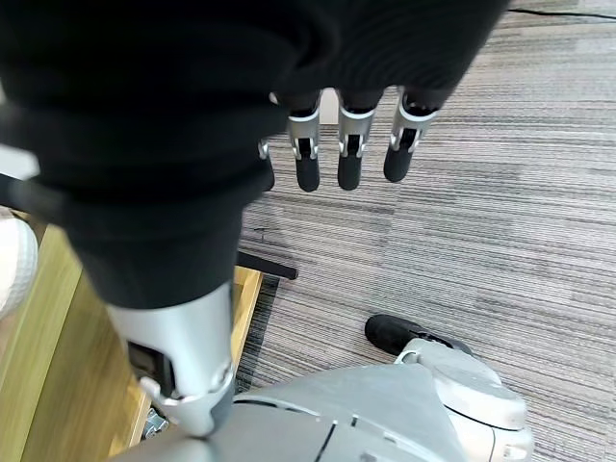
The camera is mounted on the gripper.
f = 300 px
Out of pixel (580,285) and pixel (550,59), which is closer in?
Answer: pixel (580,285)
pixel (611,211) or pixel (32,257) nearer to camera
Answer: pixel (32,257)
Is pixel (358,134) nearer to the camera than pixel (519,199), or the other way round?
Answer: pixel (358,134)
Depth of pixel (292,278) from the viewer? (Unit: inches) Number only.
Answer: 26.0
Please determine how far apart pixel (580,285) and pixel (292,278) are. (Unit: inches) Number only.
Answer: 19.6
